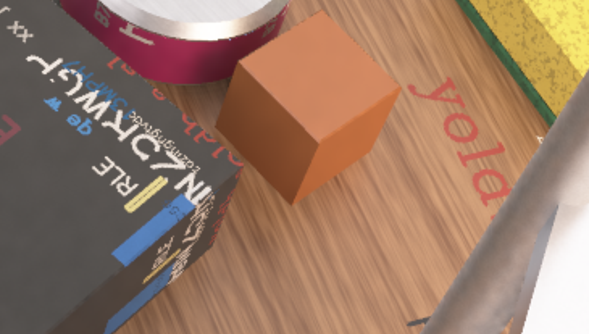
Tell me how far into the scene the block seen at (305, 105) sits, measured from the camera.
1: 1.049 m
2: 0.584 m
Answer: 2
Depth reading at the point at (0, 33)?
1: 0.555 m
2: 1.189 m
Answer: 1
What's the spatial distance between the point at (481, 279) and the block seen at (305, 105)?
1: 0.221 m
2: 0.108 m
3: 0.453 m
Answer: 1
How far away does the point at (481, 279) sit from the point where this was shot?
1: 0.370 m
2: 0.782 m
Answer: 1
So which is further, the point at (475, 171) or the point at (81, 120)?
1: the point at (475, 171)
2: the point at (81, 120)
Answer: 1
Depth comparison between the point at (528, 276) and the point at (150, 270): which is farther?
1: the point at (150, 270)
2: the point at (528, 276)
Answer: 1
From where this photo was taken, how far away is the point at (7, 221)?
1: 0.121 m
2: 0.197 m
3: 0.319 m
4: 0.517 m
Answer: 4
